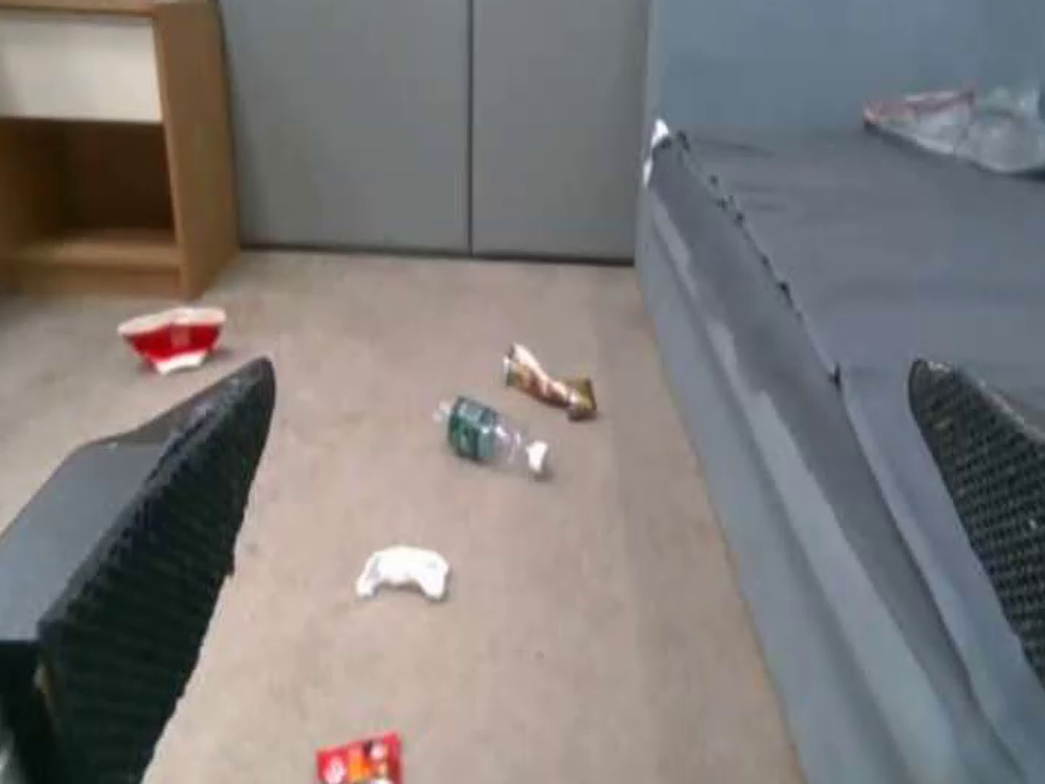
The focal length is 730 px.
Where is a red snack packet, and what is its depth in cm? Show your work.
Location: (365, 768)
Opposite edges: (317, 775), (401, 761)
Size in the image = √((401 − 317)² + (775 − 761)²) = 85 px
Physical size ≈ 7.3 cm
Depth = focal length × physical size ÷ size in the image = 730 × 7.3 ÷ 85 = 62.7 cm
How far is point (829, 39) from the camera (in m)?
1.460
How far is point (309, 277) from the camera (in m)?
1.608
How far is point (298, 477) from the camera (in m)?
0.996
